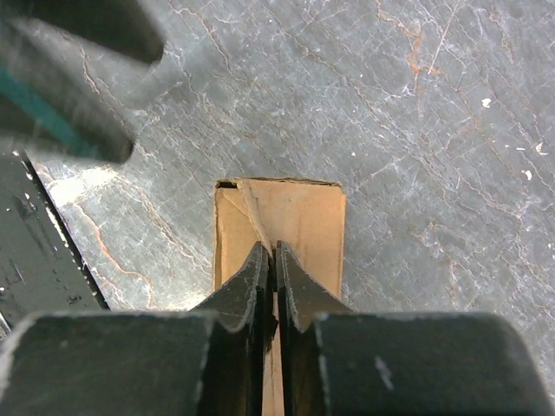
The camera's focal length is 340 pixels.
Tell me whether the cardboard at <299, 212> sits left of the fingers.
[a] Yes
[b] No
b
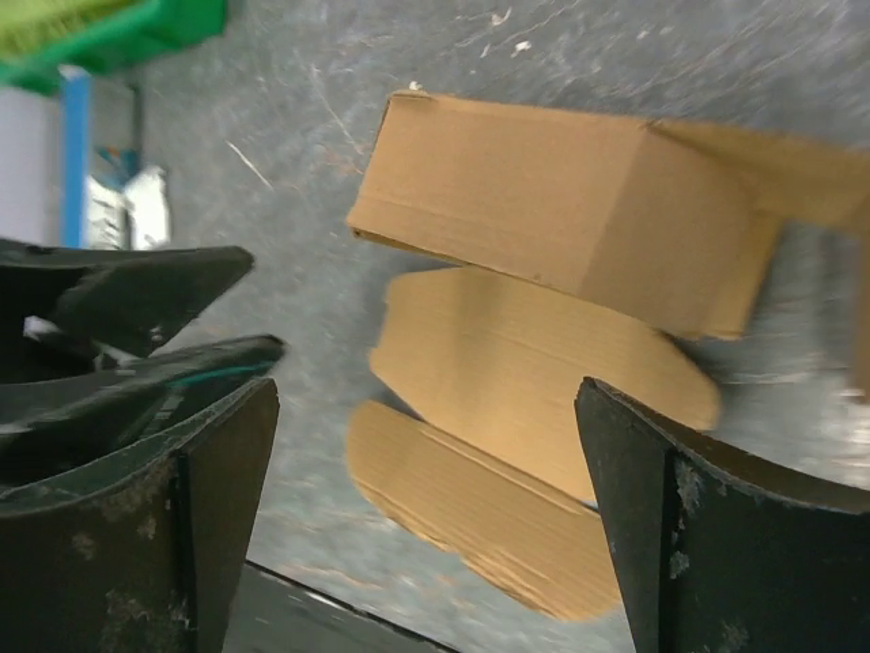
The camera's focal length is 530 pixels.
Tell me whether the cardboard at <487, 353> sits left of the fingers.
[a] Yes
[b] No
b
